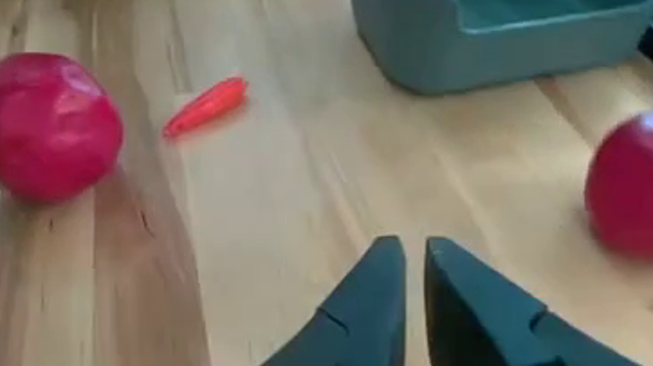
Looking at this photo, what's the depth of point (145,76)? (in centimeters)
around 37.0 cm
How far does the camera sit from point (630,204)? (in centimeters)
around 24.8 cm
What is the depth value of point (165,222)? (in centimeters)
around 28.6 cm
i need the depth for point (524,27)
(in centimeters)
around 32.1 cm
Point (648,148) — depth? (in centimeters)
around 24.4 cm
